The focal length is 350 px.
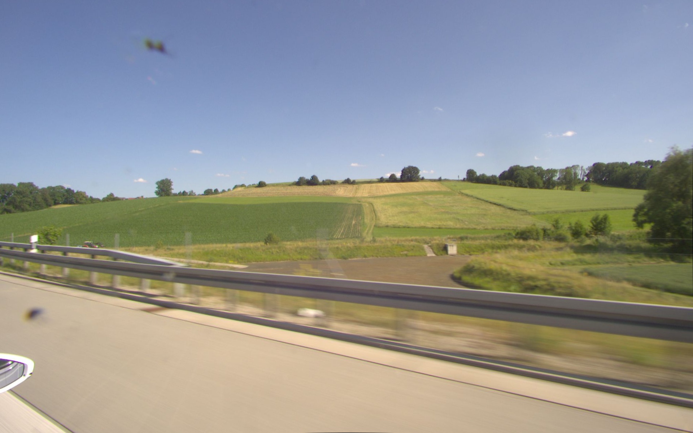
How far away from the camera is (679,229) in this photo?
182 feet

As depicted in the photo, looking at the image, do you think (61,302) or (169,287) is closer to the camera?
(61,302)

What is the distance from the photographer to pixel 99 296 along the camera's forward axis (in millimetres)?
7744

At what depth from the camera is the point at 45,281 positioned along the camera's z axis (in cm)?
996

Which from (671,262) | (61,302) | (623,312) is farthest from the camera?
(671,262)

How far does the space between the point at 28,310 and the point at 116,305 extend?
55.8 inches

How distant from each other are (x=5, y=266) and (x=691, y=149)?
8027cm

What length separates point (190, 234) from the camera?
10.6m

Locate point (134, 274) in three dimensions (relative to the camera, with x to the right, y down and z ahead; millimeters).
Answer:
(-4613, 1084, 7711)

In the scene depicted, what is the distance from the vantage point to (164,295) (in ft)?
24.9

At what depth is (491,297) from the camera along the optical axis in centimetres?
3968

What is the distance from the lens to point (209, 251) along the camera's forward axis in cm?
7789

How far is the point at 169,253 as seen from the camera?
2987 inches

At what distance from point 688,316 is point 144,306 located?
110 feet

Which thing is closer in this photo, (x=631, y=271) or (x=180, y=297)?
(x=180, y=297)

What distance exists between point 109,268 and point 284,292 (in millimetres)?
5562

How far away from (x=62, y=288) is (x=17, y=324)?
392 centimetres

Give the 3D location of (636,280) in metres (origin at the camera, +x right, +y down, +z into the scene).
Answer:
(31.70, 6.07, 38.87)

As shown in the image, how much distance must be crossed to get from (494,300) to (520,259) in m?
21.2

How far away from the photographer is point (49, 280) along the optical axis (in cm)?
993

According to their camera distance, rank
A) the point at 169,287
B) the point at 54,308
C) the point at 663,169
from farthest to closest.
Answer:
the point at 663,169
the point at 169,287
the point at 54,308

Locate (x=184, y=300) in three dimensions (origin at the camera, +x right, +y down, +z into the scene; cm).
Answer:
(-326, 149, 712)
